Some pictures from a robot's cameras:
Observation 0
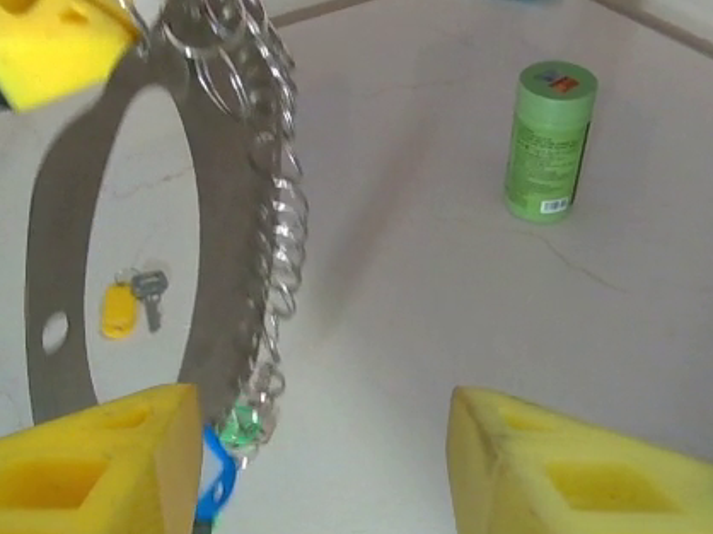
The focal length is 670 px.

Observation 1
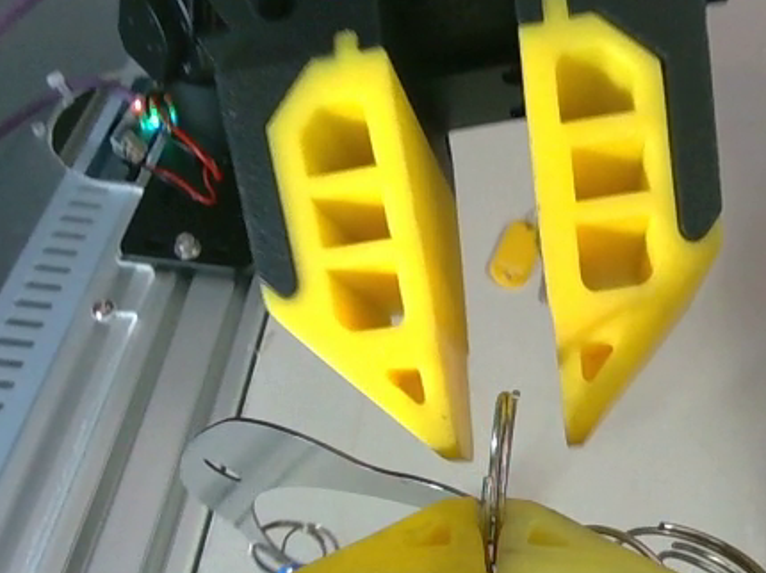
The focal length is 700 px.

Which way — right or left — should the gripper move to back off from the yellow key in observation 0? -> right
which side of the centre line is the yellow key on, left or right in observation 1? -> right
